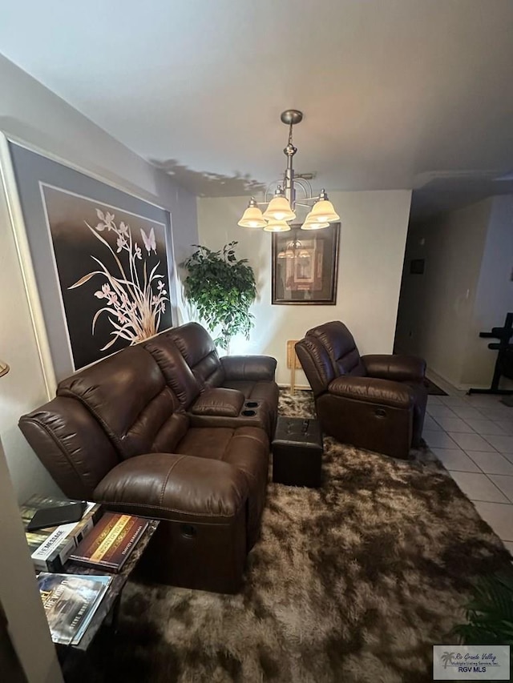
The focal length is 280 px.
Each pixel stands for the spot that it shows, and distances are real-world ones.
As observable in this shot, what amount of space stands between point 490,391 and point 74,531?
428 cm

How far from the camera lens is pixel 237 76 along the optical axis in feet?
4.10

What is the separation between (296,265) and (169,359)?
1986mm

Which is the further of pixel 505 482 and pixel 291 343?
pixel 291 343

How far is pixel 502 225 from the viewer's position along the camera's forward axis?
10.5ft

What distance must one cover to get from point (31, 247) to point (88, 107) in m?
0.84

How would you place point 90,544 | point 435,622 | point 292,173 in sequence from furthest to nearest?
point 292,173 → point 435,622 → point 90,544

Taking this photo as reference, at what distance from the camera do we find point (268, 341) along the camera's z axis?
11.9 feet

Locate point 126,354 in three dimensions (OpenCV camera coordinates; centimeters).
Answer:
(-81, 8, 177)

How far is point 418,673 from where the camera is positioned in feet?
3.59

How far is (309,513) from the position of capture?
181cm

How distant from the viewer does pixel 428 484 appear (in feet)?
6.70

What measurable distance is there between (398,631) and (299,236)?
10.5 ft

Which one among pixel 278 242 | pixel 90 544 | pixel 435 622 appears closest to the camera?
pixel 90 544

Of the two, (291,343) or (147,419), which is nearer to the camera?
(147,419)

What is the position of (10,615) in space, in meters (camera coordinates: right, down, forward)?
(-0.49, 0.55, 0.57)

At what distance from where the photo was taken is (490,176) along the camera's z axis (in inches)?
99.0

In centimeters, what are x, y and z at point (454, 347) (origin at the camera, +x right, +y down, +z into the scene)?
(265, 7, 380)

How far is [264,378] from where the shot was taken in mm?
2768

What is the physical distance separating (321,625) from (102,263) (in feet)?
7.19

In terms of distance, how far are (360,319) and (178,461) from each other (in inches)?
109

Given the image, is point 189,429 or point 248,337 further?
point 248,337

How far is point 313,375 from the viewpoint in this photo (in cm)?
249
